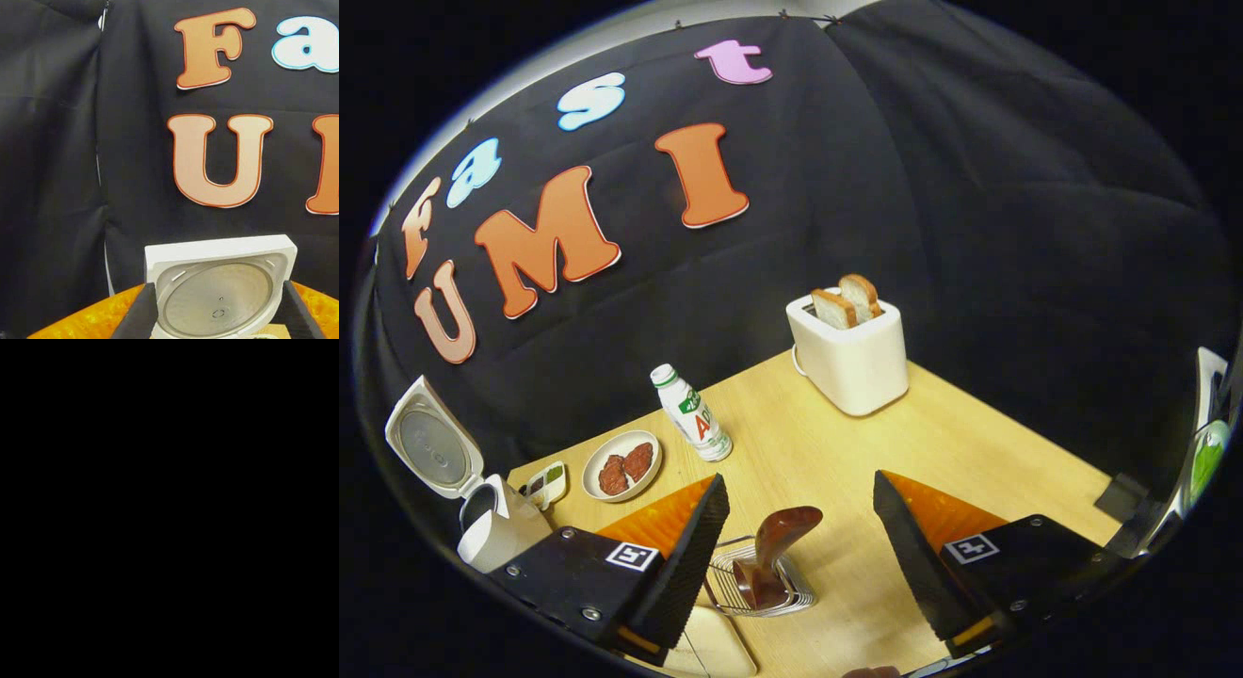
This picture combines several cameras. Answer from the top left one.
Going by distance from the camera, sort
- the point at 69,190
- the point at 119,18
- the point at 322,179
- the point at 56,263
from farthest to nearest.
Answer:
the point at 119,18
the point at 69,190
the point at 56,263
the point at 322,179

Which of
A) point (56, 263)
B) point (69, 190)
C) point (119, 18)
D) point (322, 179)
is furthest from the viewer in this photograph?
point (119, 18)

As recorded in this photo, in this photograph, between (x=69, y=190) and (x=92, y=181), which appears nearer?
(x=69, y=190)

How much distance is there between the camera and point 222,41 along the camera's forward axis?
0.773 m

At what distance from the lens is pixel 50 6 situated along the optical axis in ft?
2.387

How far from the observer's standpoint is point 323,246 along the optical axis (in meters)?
0.645

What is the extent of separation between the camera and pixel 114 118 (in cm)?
94.7

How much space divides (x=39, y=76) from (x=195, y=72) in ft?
1.627

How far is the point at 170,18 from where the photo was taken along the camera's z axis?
862 millimetres

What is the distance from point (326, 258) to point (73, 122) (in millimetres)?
927

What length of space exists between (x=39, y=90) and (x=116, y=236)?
24.31 inches

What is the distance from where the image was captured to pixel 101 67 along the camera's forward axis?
0.963m

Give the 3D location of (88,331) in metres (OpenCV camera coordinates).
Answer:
(-0.041, 0.082, 0.100)

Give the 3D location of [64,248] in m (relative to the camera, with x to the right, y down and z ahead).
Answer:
(-0.347, 0.279, 0.796)

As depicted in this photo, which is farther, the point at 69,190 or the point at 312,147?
the point at 69,190

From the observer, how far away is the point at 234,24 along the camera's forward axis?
0.764 metres

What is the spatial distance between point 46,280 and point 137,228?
37.6cm

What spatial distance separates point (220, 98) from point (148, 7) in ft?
1.860

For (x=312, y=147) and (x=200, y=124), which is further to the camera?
(x=200, y=124)

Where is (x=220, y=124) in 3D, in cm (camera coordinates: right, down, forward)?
(14.8, -15.0, 77.7)

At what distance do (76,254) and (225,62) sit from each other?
2.792 feet

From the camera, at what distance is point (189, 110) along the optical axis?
824 mm

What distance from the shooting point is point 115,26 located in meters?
0.945
